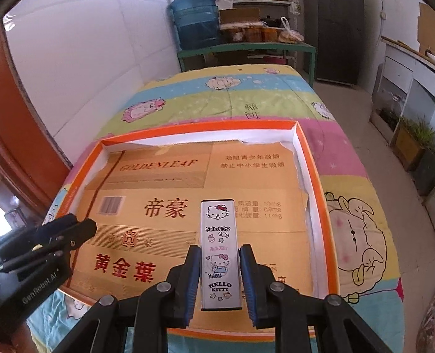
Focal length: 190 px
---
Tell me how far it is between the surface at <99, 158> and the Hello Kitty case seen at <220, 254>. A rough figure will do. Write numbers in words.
ten inches
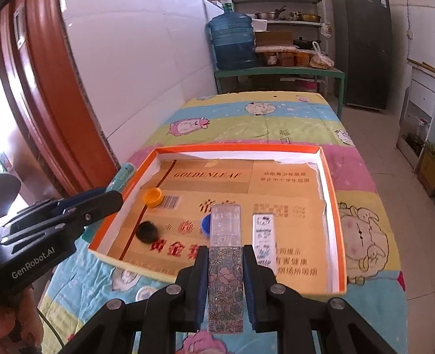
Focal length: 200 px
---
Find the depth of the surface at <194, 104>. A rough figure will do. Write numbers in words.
twenty-six inches
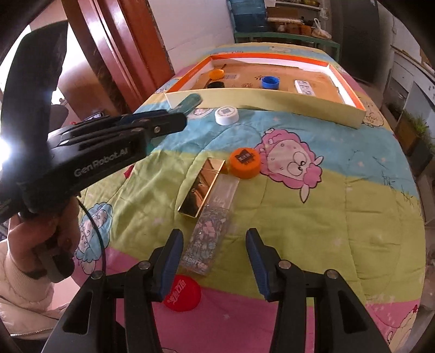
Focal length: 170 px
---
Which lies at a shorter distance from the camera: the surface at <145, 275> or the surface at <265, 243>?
the surface at <145, 275>
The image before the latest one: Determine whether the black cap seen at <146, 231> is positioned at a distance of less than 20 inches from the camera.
yep
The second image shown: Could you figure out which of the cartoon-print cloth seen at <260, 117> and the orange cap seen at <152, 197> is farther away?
the cartoon-print cloth
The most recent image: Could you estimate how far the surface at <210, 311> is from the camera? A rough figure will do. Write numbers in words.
four inches
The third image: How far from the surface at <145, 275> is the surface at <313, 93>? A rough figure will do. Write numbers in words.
twelve inches
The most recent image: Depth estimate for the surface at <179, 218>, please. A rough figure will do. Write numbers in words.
six inches
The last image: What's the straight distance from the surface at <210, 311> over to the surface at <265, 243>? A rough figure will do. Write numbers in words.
three inches
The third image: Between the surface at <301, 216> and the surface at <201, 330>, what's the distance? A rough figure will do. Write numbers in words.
five inches
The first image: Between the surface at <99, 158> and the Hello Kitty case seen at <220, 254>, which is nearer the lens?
the Hello Kitty case seen at <220, 254>
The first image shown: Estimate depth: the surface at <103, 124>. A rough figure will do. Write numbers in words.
sixteen inches
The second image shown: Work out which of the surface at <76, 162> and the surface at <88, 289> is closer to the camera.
the surface at <88, 289>
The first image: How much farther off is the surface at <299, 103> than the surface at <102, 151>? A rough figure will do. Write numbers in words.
two inches
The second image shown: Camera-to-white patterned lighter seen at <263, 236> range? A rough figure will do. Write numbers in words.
eight inches
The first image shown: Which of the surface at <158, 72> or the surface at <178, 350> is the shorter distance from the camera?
the surface at <178, 350>
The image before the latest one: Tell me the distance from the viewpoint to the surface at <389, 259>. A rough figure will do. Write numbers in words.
six inches
